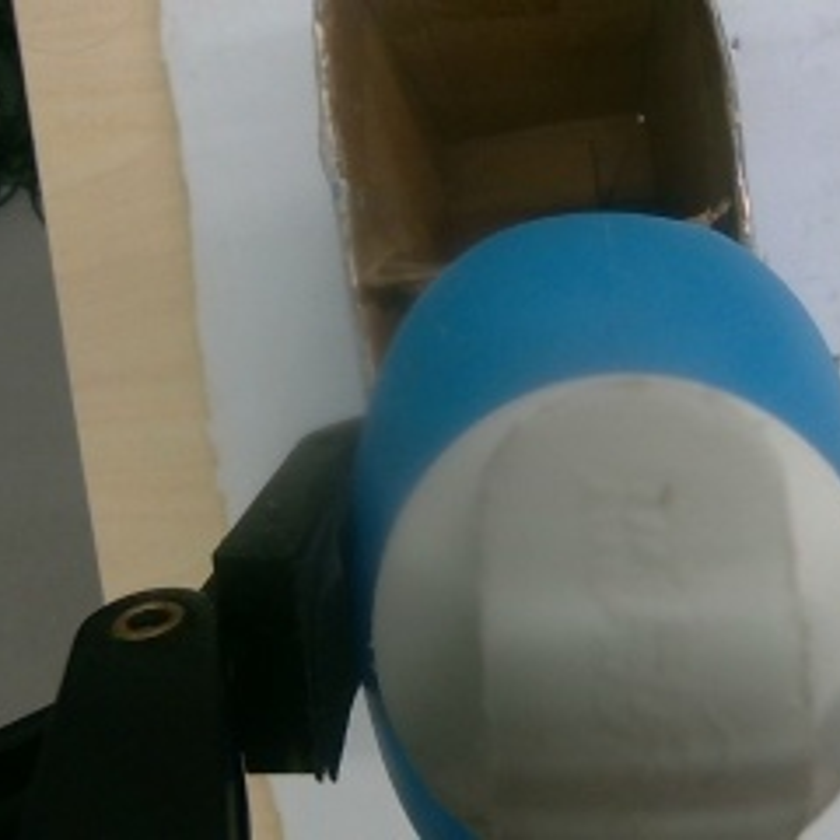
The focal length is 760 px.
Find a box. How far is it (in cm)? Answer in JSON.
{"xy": [523, 120], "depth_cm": 34.7}
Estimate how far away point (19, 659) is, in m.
1.13
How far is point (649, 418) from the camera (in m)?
0.07
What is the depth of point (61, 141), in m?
0.41
